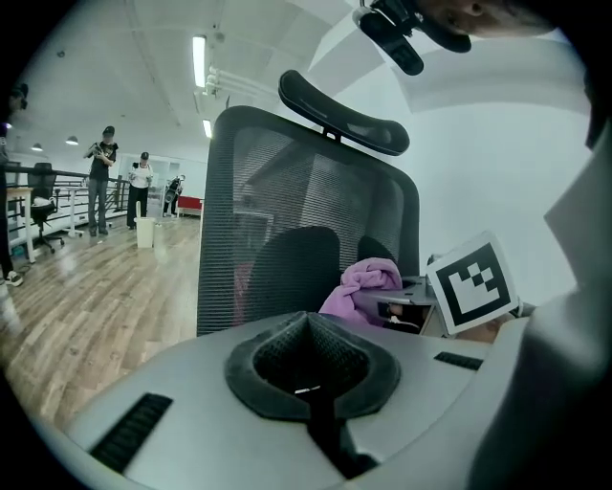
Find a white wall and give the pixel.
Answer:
(497, 173)

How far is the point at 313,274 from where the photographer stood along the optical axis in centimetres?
20.9

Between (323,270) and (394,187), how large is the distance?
32.0 cm

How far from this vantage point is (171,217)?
332.5cm

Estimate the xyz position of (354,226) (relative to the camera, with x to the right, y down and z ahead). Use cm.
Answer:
(9.4, -3.1, 26.3)

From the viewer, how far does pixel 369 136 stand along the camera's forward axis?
30.0 centimetres

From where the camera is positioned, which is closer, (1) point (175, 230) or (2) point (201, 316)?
(2) point (201, 316)

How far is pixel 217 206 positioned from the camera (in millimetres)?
170

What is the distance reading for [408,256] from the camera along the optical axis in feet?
1.015

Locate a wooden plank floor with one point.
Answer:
(77, 298)

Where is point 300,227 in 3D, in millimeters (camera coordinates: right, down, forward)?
(-6, -24, 217)

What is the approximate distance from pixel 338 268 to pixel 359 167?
0.255 m

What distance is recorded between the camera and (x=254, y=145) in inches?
8.27

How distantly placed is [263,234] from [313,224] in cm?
8.1

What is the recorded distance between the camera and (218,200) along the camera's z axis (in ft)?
0.563

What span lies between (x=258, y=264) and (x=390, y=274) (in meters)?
0.177

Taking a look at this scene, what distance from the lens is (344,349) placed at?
0.067 m

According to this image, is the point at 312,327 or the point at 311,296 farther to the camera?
the point at 311,296
